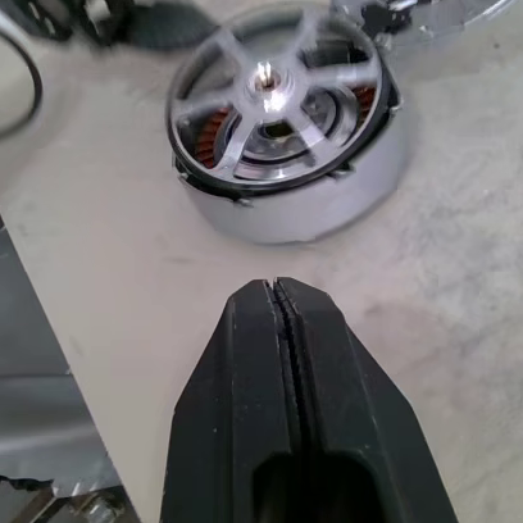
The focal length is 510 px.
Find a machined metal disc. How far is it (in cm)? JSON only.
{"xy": [274, 103], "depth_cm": 18.6}
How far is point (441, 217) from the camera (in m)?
0.173
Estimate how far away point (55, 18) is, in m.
0.235
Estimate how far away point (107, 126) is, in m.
0.305
